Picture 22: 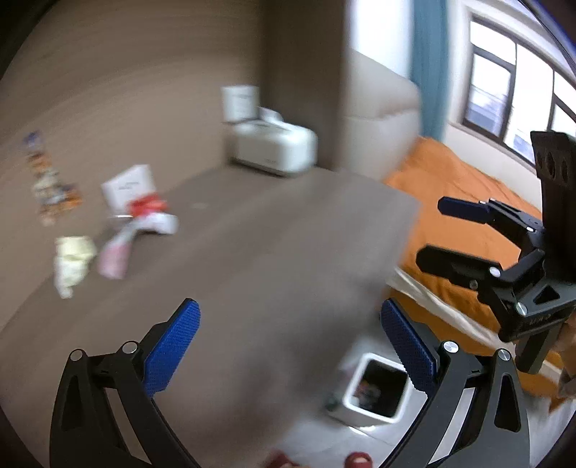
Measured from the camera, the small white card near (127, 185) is 0.31m away.
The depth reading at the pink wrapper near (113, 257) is 0.23m.
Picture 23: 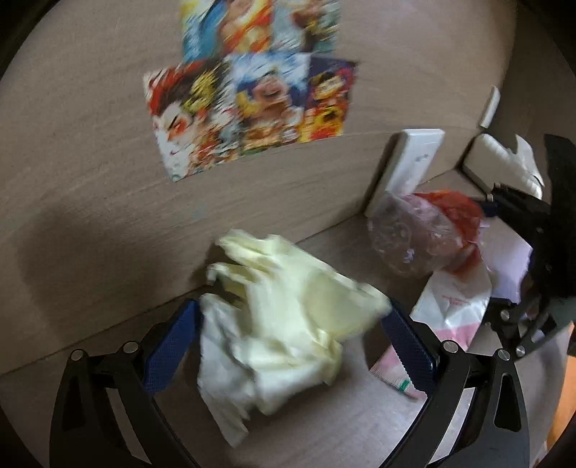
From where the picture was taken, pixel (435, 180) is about 0.25m away.
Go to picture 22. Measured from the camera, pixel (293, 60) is 0.36m away.
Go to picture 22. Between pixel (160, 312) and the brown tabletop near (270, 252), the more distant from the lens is the brown tabletop near (270, 252).
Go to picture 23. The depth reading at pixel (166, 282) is 0.10m.
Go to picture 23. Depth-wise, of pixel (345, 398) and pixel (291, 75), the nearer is pixel (291, 75).
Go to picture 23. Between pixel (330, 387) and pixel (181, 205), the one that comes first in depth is pixel (181, 205).
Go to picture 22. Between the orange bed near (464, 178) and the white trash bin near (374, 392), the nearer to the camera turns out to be the white trash bin.
